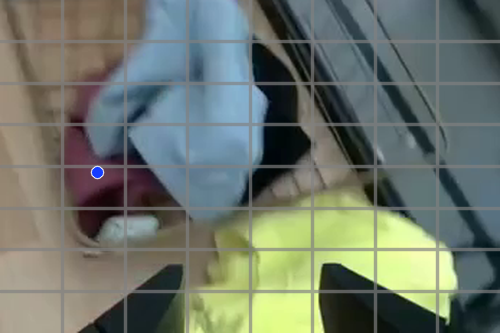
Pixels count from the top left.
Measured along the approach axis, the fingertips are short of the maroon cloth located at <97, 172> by 211 millimeters.
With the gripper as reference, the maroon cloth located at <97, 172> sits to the left.
